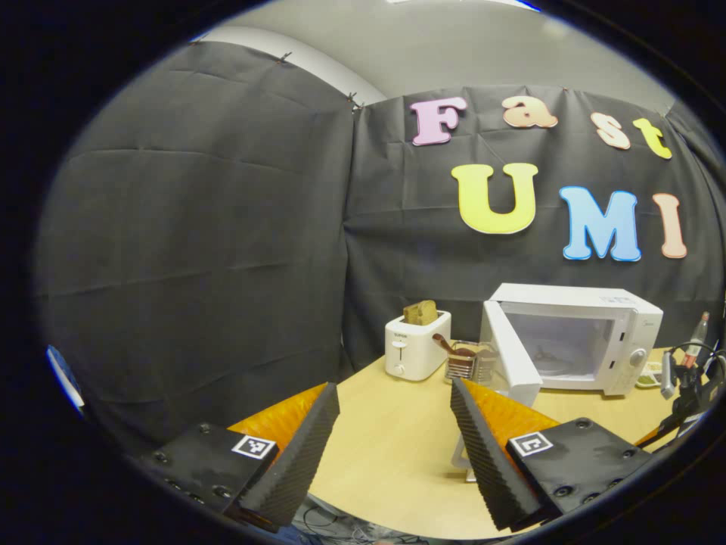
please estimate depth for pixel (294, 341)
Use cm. About 81.8 cm
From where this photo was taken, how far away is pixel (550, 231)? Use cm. About 69.6 cm
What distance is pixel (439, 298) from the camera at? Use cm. About 92.9 cm
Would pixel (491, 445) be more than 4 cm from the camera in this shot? Yes
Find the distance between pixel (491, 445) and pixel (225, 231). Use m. About 0.758 m
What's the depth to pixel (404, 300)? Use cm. About 100.8 cm
